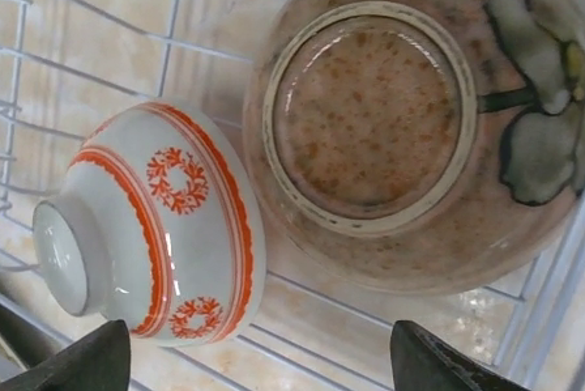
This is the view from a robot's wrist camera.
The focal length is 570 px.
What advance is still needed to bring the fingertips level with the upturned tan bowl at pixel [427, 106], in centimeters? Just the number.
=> 5.2
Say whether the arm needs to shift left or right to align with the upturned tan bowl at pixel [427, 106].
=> right
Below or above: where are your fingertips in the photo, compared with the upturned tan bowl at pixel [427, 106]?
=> below
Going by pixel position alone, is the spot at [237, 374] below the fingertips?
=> yes
